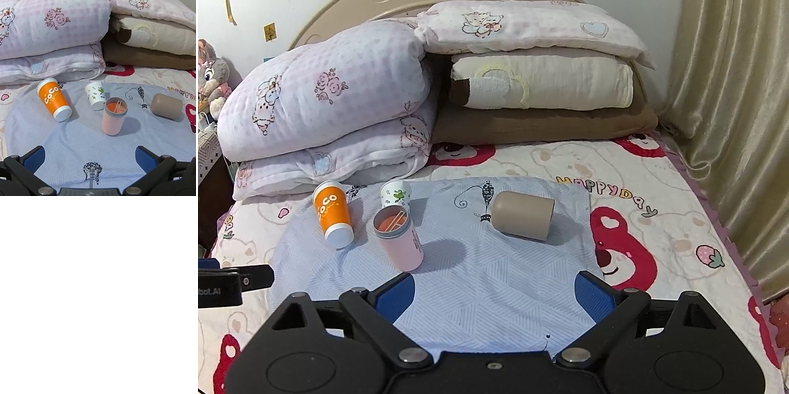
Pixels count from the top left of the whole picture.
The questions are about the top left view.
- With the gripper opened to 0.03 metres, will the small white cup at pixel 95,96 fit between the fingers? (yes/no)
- no
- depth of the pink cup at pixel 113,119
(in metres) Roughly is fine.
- About 0.37 metres from the camera.
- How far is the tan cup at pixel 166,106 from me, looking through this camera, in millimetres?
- About 453 millimetres from the camera.
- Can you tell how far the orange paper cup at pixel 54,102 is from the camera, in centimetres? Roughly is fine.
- The depth is 44 centimetres.
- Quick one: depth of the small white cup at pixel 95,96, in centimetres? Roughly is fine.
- Somewhere near 48 centimetres.
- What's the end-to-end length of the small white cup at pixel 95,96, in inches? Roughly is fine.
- Around 4 inches long.
